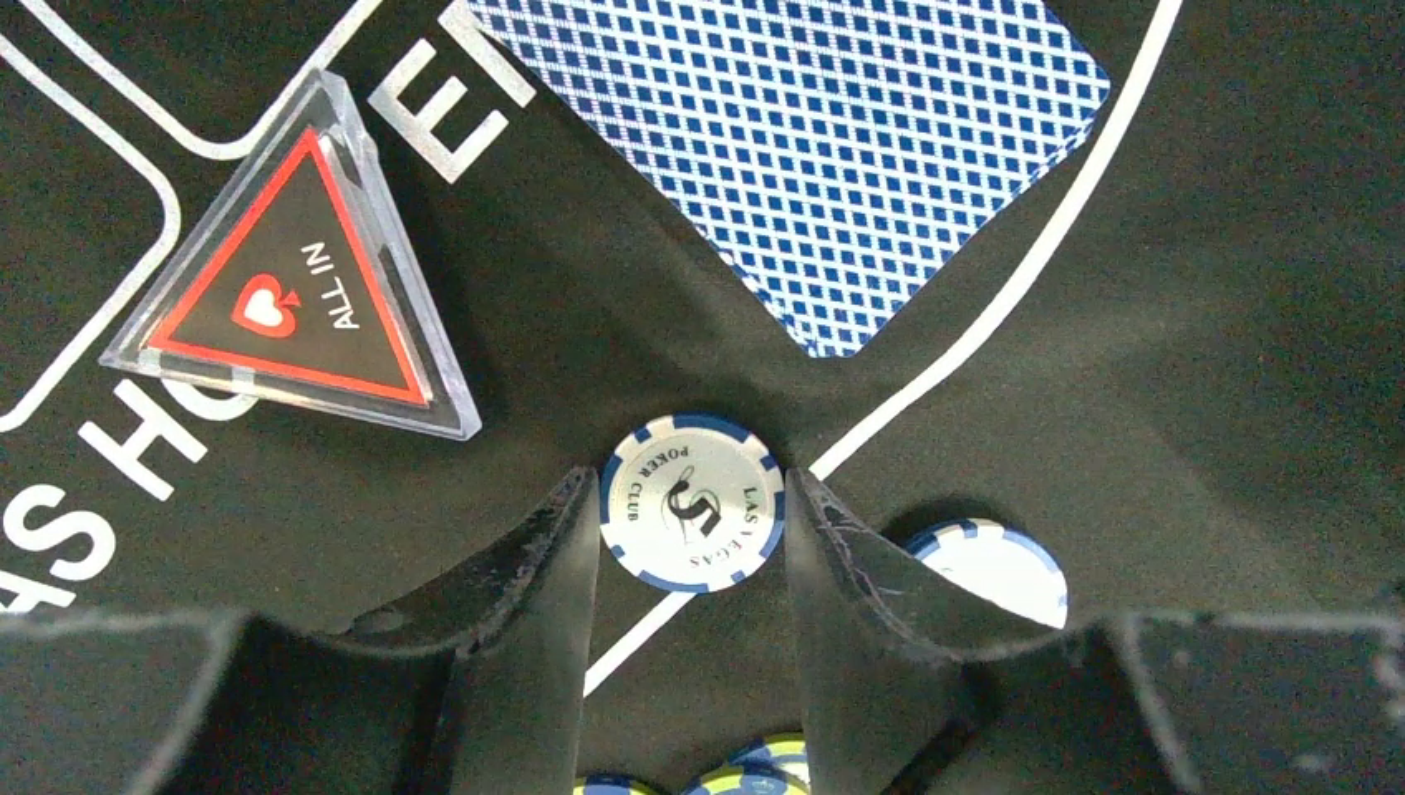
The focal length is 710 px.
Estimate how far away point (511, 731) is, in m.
0.07
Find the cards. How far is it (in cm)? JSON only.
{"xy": [829, 149], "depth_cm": 11.9}
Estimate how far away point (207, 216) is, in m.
0.13
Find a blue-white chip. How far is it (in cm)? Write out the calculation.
Pixel: (693, 507)
Endpoints: (691, 414), (691, 593)
Apparent size = 593 − 414 = 179 px
Physical size ≈ 3.9 cm
Distance from the camera = focal length × physical size ÷ apparent size = 710 × 3.9 ÷ 179 = 15.5 cm
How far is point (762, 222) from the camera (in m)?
0.12
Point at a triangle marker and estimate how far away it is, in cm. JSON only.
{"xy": [282, 298], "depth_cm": 13.4}
